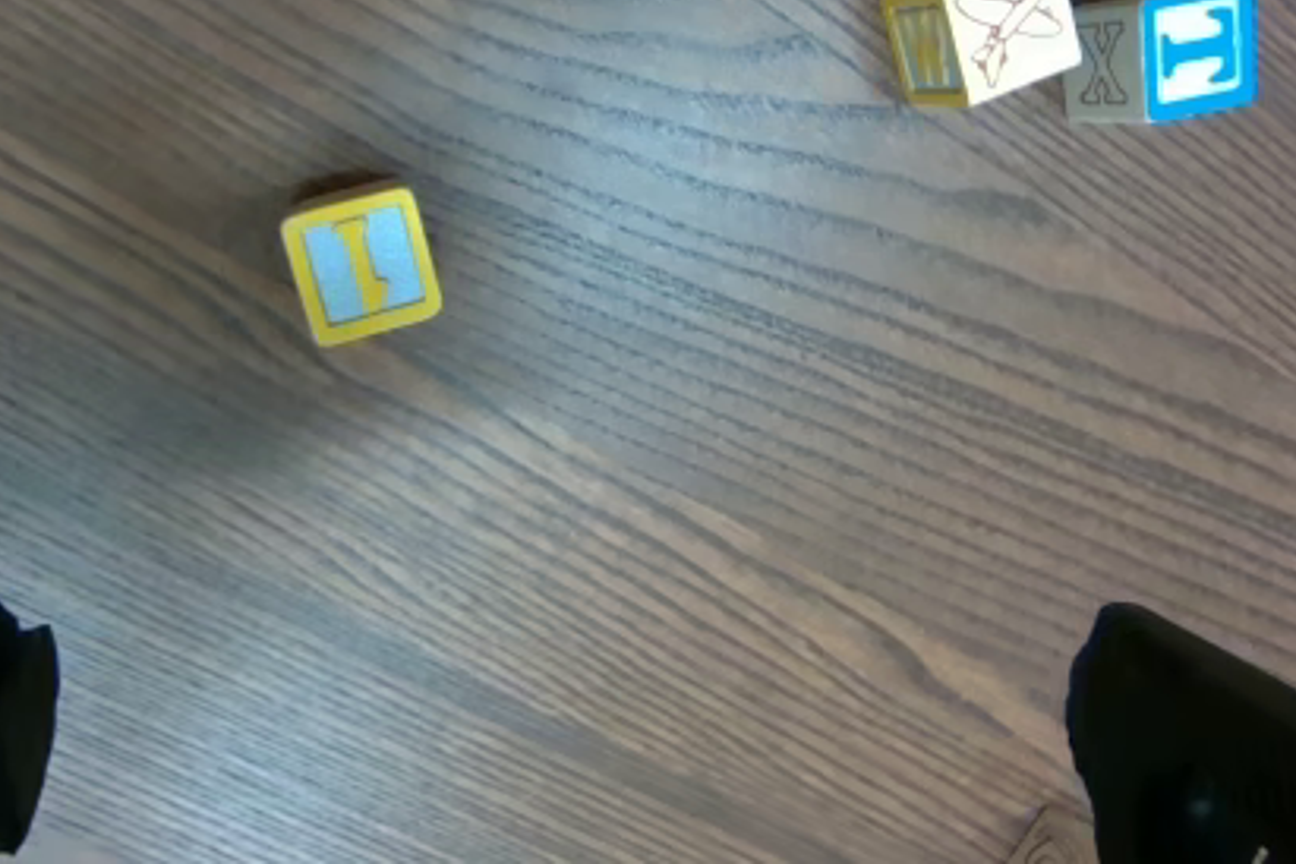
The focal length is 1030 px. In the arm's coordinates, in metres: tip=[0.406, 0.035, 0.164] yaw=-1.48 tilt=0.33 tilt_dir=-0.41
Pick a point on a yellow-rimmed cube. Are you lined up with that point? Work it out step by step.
Yellow-rimmed cube: pixel (354, 244)
Spot straight below the gripper: (412, 323)
Offset right in the picture: about -0.014 m
Offset up in the picture: about 0.024 m
Picture right, in the arm's axes = (cos(yaw), sin(yaw)) = (cos(-1.48), sin(-1.48)) = (0.091, -0.996)
Picture up, in the arm's axes = (-sin(yaw), cos(yaw)) = (0.996, 0.091)
Move = offset right * picture right + offset up * picture up = -0.014 * (0.091, -0.996) + 0.024 * (0.996, 0.091) = (0.023, 0.016) m
Goal = tip + move = (0.406, 0.035) + (0.023, 0.016) = (0.429, 0.051) m
Distance to move = sqrt(0.023^2 + 0.016^2) = 0.028 m
Lined up (within 0.02 m)? 0.028 >= 0.02, so no
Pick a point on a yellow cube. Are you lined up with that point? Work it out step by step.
Yellow cube: pixel (979, 23)
Spot straight below the gripper: (412, 323)
Offset right in the picture: about 0.129 m
Offset up in the picture: about 0.076 m
Picture right, in the arm's axes = (cos(yaw), sin(yaw)) = (cos(-1.48), sin(-1.48)) = (0.091, -0.996)
Picture up, in the arm's axes = (-sin(yaw), cos(yaw)) = (0.996, 0.091)
Move = offset right * picture right + offset up * picture up = 0.129 * (0.091, -0.996) + 0.076 * (0.996, 0.091) = (0.087, -0.122) m
Goal = tip + move = (0.406, 0.035) + (0.087, -0.122) = (0.493, -0.087) m
Distance to move = sqrt(0.087^2 + (-0.122)^2) = 0.150 m
Lined up (within 0.02 m)? 0.150 >= 0.02, so no
